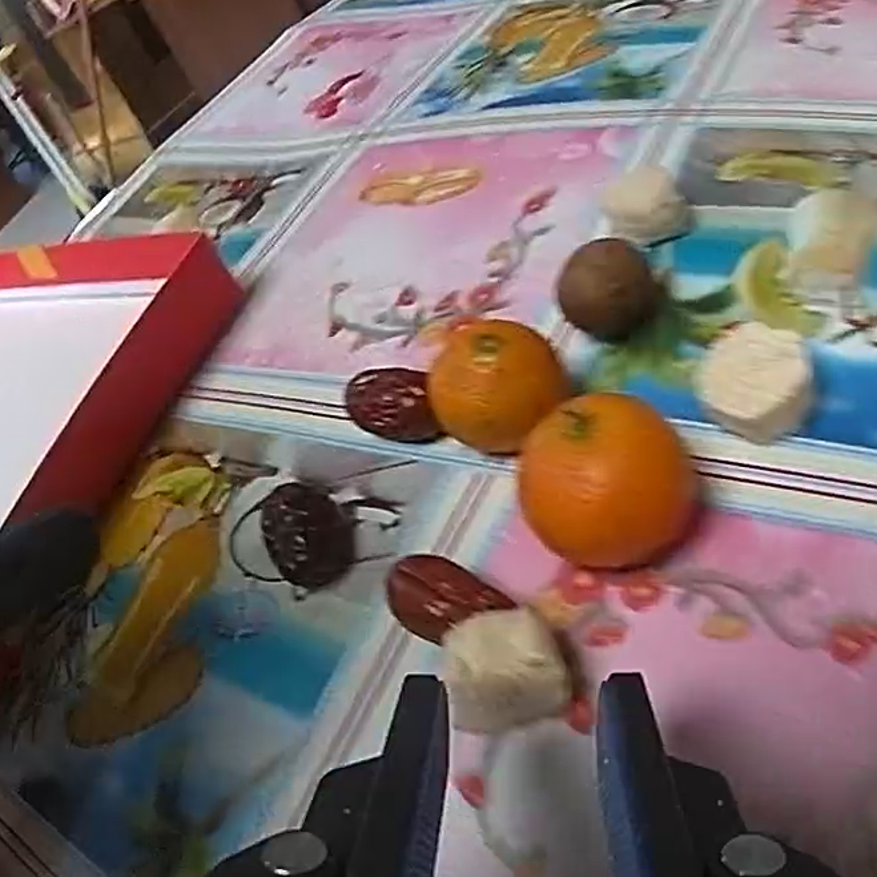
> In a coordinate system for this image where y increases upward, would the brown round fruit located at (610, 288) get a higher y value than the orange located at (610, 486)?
Yes
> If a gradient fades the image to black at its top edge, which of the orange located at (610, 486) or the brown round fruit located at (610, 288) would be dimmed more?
The brown round fruit
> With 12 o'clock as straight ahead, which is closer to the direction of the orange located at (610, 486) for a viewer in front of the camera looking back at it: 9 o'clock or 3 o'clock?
9 o'clock
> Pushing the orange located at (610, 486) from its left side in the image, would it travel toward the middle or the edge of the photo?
The edge
